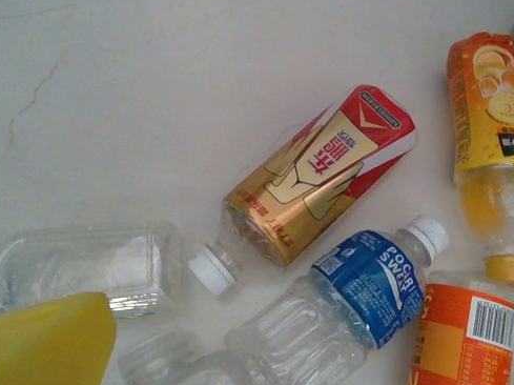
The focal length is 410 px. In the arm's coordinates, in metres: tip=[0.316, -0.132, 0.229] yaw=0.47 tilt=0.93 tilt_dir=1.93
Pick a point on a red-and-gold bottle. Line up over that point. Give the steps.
Red-and-gold bottle: at (317, 175)
Where the gripper would land: (282, 345)
Error right in the image ≈ 0.020 m
Error up in the image ≈ 0.102 m
Image right, in the arm's axes = (cos(yaw), sin(yaw)) = (cos(0.47), sin(0.47)) = (0.892, 0.453)
Image up, in the arm's axes = (-sin(yaw), cos(yaw)) = (-0.453, 0.892)
Move = error right · image right + error up · image up = 0.020 · (0.892, 0.453) + 0.102 · (-0.453, 0.892) = (-0.028, 0.100) m
New position = tip + move = (0.316, -0.132) + (-0.028, 0.100) = (0.288, -0.032) m
Length of the move = √((-0.028)² + 0.100²) = 0.104 m
Lined up already (within 0.02 m)? 0.104 ≥ 0.02, so no
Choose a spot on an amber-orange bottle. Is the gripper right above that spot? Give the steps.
Amber-orange bottle: at (495, 142)
Where the gripper would land: (282, 345)
Error right in the image ≈ 0.153 m
Error up in the image ≈ 0.135 m
Image right, in the arm's axes = (cos(yaw), sin(yaw)) = (cos(0.47), sin(0.47)) = (0.892, 0.453)
Image up, in the arm's axes = (-sin(yaw), cos(yaw)) = (-0.453, 0.892)
Move = error right · image right + error up · image up = 0.153 · (0.892, 0.453) + 0.135 · (-0.453, 0.892) = (0.075, 0.190) m
New position = tip + move = (0.316, -0.132) + (0.075, 0.190) = (0.391, 0.058) m
Length of the move = √(0.075² + 0.190²) = 0.204 m
Lined up (within 0.02 m)? 0.204 ≥ 0.02, so no
